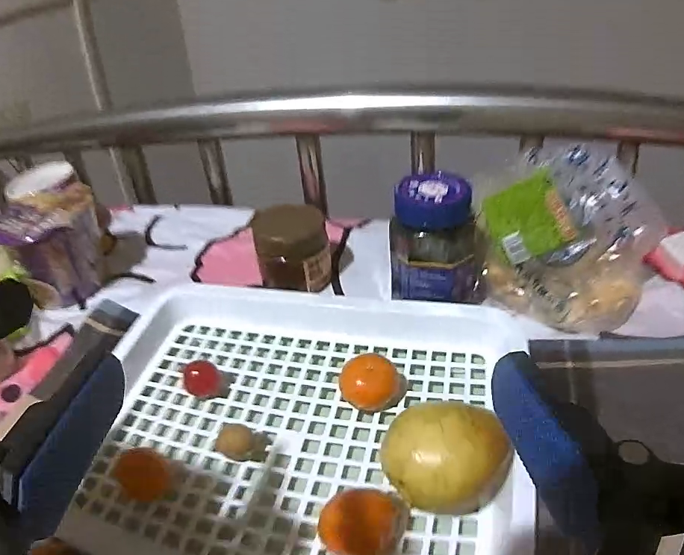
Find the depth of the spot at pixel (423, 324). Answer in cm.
36.1 cm
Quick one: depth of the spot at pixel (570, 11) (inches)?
45.9 in
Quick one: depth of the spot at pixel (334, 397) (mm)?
338 mm
